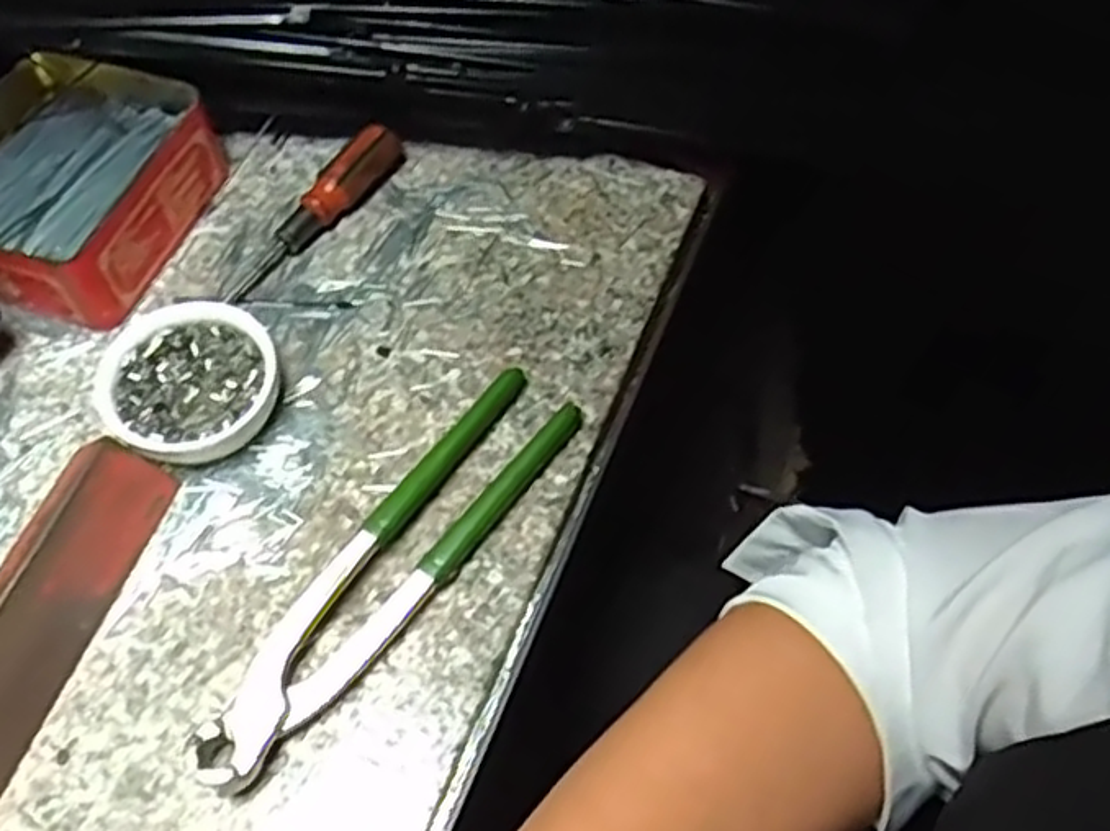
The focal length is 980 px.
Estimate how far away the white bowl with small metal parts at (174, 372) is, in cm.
42.1
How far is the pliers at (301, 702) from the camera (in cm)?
38.5
